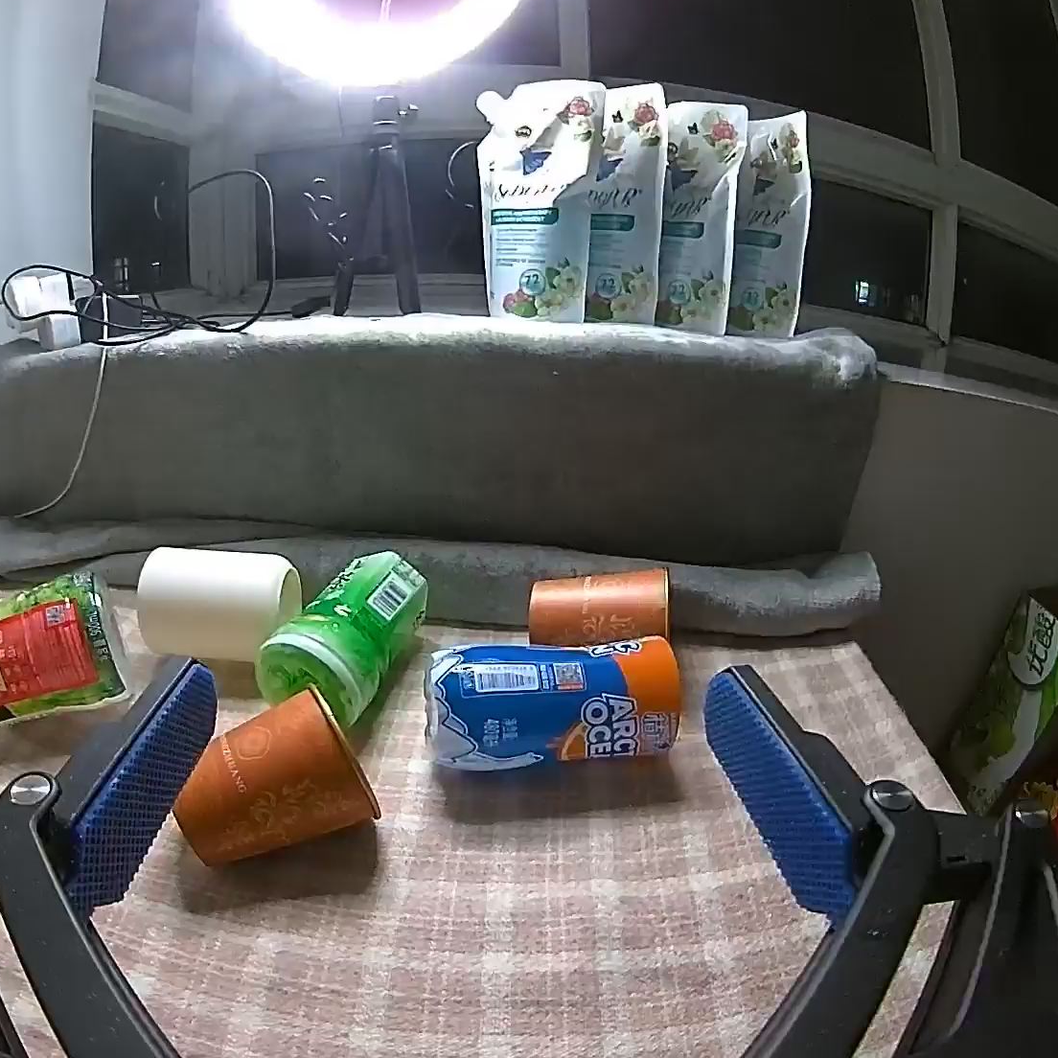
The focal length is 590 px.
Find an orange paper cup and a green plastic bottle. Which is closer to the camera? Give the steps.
Orange paper cup: pixel (280, 781), depth ≈ 21.7 cm
Green plastic bottle: pixel (338, 647), depth ≈ 29.5 cm
Depths: 21.7 < 29.5
Closer to the camera: orange paper cup
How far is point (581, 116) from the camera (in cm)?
40.6
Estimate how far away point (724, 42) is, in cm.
83.3
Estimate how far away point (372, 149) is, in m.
0.435
